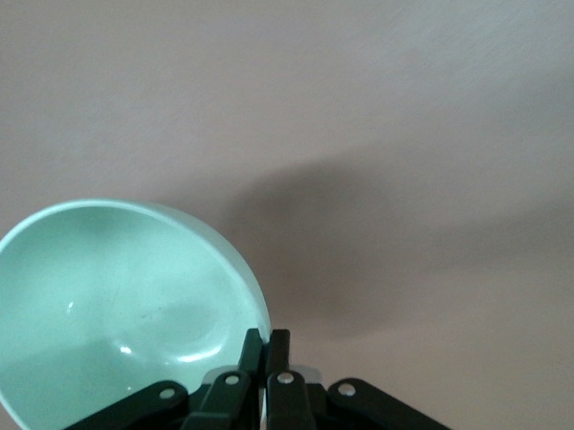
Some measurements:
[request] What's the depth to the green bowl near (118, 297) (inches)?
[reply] 7.9
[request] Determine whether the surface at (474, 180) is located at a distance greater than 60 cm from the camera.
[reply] No
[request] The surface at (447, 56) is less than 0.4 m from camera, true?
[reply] Yes
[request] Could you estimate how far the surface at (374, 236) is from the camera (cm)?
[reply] 26.2
